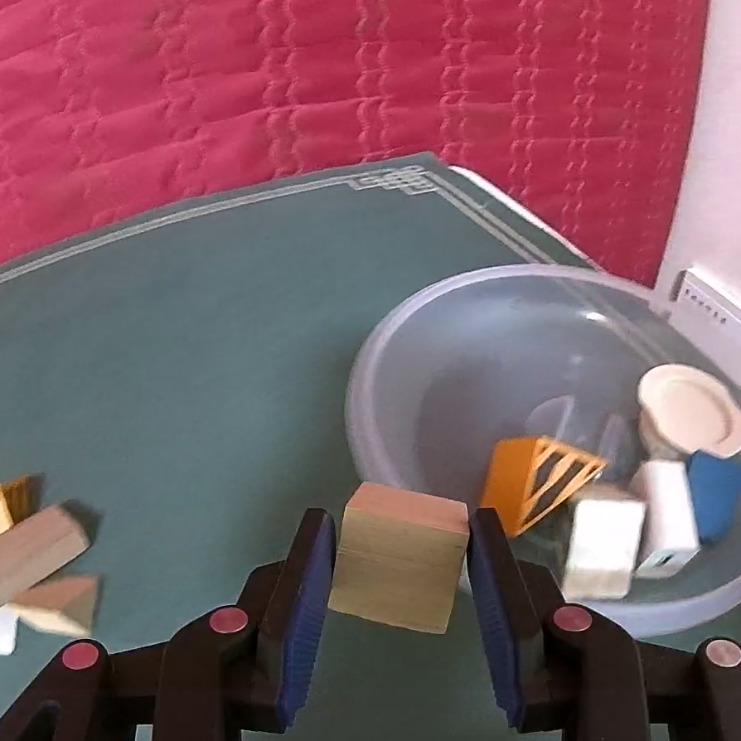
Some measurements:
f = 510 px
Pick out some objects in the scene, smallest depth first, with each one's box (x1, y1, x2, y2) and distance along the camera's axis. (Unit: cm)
1. white block: [630, 460, 700, 579], 17.8 cm
2. white block: [561, 483, 646, 600], 18.4 cm

